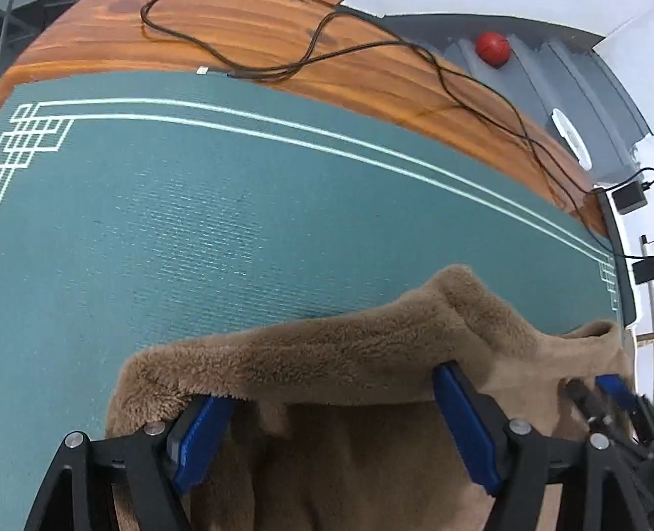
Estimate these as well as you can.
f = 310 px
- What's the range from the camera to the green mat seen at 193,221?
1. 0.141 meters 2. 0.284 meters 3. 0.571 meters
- 1
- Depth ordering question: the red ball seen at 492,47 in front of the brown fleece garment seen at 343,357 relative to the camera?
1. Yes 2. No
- 2
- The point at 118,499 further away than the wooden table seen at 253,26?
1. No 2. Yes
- 1
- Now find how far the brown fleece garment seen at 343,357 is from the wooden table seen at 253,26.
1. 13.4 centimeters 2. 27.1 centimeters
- 2
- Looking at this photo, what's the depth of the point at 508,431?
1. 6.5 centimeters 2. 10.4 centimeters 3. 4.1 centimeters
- 1
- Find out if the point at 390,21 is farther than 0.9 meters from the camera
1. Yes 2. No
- 1
